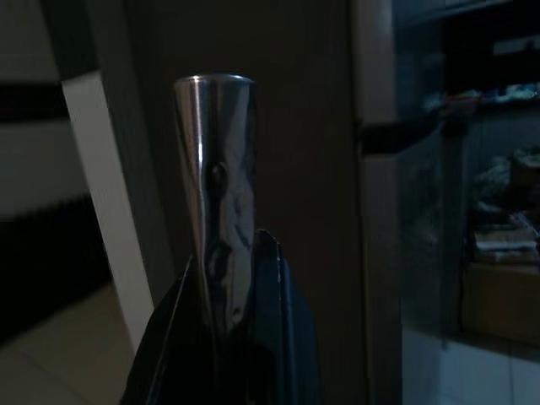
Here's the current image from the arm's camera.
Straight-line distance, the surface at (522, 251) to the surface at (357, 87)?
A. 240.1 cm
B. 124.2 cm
B
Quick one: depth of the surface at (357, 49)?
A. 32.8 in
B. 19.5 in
B
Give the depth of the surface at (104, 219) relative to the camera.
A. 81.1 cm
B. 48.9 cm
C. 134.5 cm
A
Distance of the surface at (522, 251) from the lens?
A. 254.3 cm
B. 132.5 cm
B
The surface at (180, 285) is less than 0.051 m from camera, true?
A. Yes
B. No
B
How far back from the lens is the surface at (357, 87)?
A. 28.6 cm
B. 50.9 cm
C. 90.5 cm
B
